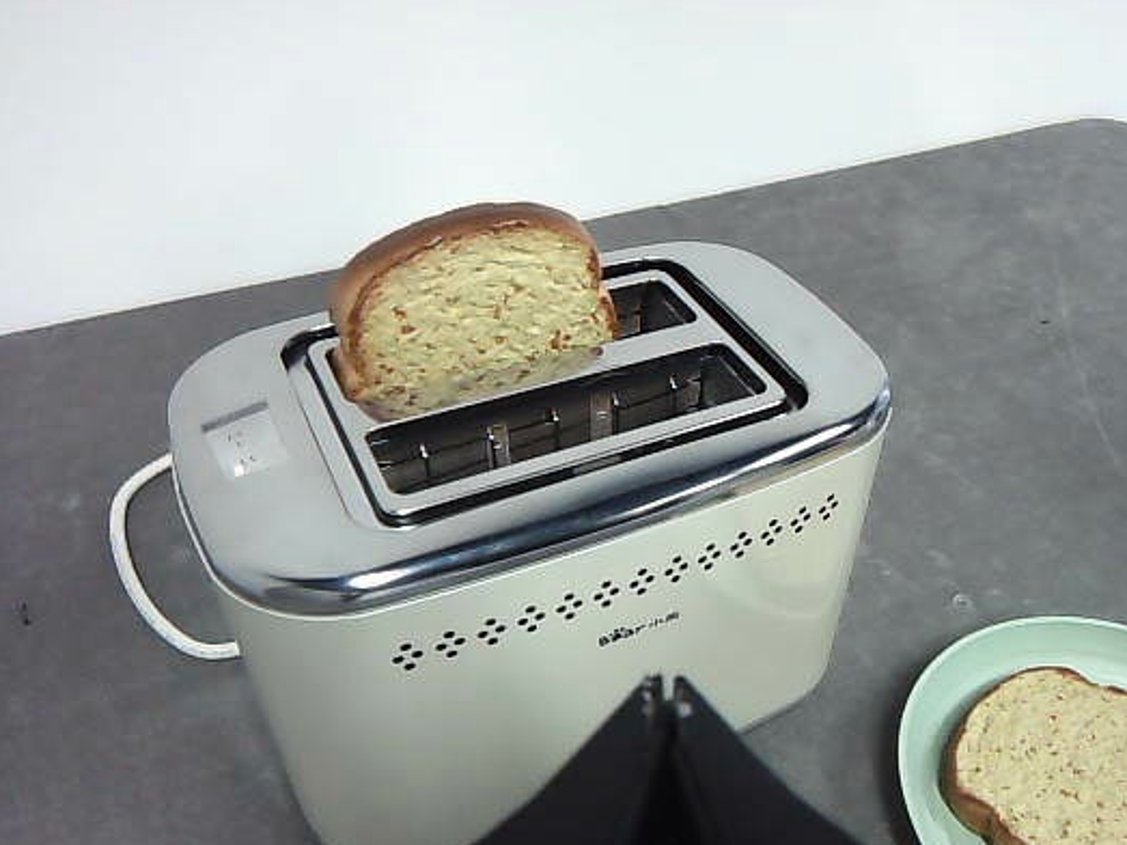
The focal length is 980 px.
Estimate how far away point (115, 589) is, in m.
0.52
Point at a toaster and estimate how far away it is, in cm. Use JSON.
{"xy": [449, 585], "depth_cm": 29.8}
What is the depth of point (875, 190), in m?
0.89
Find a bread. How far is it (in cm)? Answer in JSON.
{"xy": [1102, 796], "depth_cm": 42.0}
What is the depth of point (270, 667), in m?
0.31
